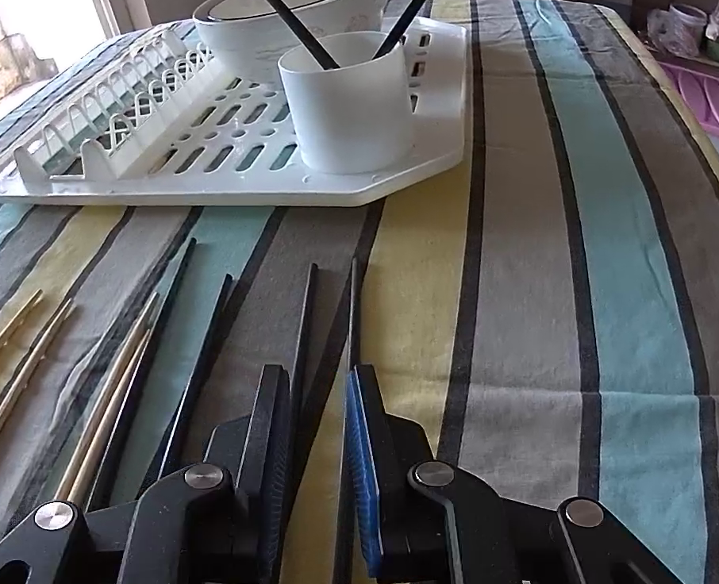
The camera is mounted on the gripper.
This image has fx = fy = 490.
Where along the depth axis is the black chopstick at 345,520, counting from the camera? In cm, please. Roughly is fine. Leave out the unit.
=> 15
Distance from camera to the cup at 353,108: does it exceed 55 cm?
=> no
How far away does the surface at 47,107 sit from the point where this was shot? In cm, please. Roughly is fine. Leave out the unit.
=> 46
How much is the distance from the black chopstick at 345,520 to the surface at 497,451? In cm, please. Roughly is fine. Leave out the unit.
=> 6
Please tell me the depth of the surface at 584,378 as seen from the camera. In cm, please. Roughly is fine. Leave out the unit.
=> 17
